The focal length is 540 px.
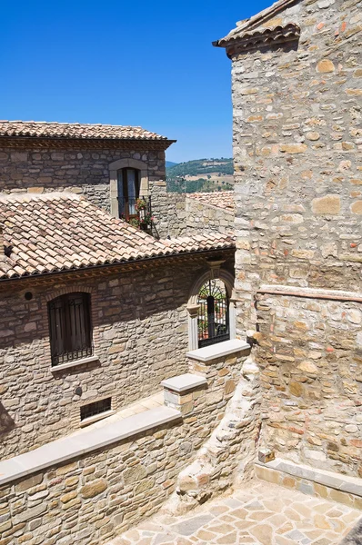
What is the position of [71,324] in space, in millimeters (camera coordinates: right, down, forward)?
(-2157, 1029, 10609)

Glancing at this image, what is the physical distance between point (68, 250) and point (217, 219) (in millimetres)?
5660

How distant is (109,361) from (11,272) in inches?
121

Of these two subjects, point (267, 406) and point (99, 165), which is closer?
point (267, 406)

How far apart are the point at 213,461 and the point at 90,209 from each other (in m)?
7.21

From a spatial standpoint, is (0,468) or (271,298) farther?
(271,298)

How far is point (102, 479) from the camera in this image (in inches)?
284

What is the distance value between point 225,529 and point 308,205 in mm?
4847

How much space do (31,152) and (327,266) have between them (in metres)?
8.71

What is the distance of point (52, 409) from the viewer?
1021 centimetres

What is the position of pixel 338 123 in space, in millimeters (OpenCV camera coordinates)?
(2295, -2176, 7840)

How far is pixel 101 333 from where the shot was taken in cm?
1084

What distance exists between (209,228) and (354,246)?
7642 mm

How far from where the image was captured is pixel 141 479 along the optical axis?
7699mm

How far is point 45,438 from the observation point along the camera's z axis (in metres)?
10.2

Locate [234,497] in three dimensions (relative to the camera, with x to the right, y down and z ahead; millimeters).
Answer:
(829, 3507, 8398)

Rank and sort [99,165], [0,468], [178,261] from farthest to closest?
[99,165] > [178,261] > [0,468]

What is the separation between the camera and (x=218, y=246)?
12531mm

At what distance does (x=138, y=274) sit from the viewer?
11375 millimetres

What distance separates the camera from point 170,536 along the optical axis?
24.2 feet

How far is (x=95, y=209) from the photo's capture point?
43.8 ft

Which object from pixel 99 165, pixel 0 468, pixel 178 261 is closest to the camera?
pixel 0 468

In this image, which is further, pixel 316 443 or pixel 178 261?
pixel 178 261
